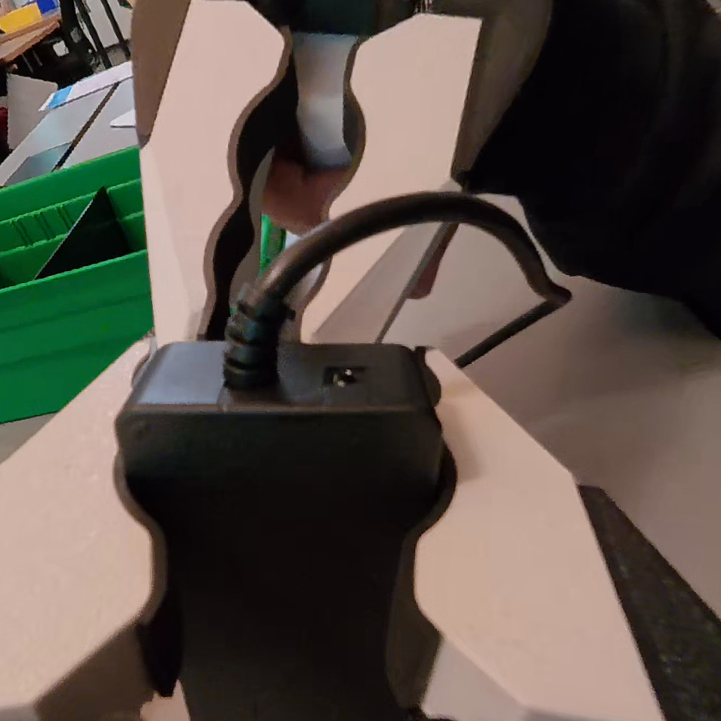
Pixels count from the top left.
[request] Depth of point column 510, row 300 from the viewer?
A: 56.0cm B: 38.7cm
[reply] B: 38.7cm
[request] How much farther off is point column 656, row 329 than point column 70, row 416?
A: 23.5cm B: 11.9cm C: 46.5cm
[reply] A: 23.5cm
[request] Estimate depth: point column 538, row 624.
A: 2.3cm B: 12.7cm C: 7.2cm D: 4.1cm
[reply] C: 7.2cm
[request] Point column 280, row 121 is how far from the camera?
A: 21.0cm B: 14.6cm C: 30.0cm
[reply] B: 14.6cm
[request] I'd like the distance from the camera to point column 264, row 92.
A: 29.6cm B: 2.8cm C: 13.5cm D: 6.2cm
[reply] C: 13.5cm
[request] How far from the camera would you say point column 215, row 249 is?
A: 3.2cm B: 7.8cm C: 5.0cm D: 12.2cm
[reply] D: 12.2cm
[request] How far is point column 70, row 416 away from point column 510, row 300?
A: 19.5cm B: 32.2cm
[reply] B: 32.2cm
[request] How far is point column 215, row 249 away from point column 656, row 329?
A: 16.8cm B: 27.8cm
[reply] B: 27.8cm
